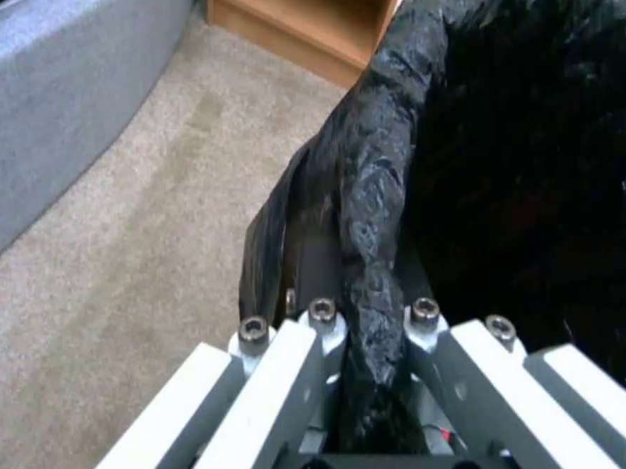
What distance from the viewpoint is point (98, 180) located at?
50.6 centimetres

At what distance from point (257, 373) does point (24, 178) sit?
470 mm

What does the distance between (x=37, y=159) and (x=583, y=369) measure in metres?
0.525

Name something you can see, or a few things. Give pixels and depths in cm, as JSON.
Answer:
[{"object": "bin", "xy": [547, 151], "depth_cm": 19.4}, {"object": "bag", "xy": [377, 315], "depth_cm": 9.3}]

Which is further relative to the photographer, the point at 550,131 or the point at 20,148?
the point at 20,148

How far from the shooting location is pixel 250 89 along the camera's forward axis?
0.719m

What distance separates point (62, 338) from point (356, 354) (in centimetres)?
42.4

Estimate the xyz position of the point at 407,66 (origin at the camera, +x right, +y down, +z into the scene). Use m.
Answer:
(0.036, -0.048, 0.130)

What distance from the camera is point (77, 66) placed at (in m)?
0.429

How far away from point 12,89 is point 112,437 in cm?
28.9

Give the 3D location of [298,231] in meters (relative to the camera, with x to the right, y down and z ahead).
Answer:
(-0.006, -0.001, 0.142)

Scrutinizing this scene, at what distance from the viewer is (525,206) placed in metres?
0.212

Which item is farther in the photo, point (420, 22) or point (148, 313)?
point (148, 313)

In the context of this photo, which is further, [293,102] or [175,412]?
[293,102]

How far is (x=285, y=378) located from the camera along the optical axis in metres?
0.075

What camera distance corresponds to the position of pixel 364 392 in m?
0.086

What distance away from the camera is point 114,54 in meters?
0.489

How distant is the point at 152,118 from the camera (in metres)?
0.598
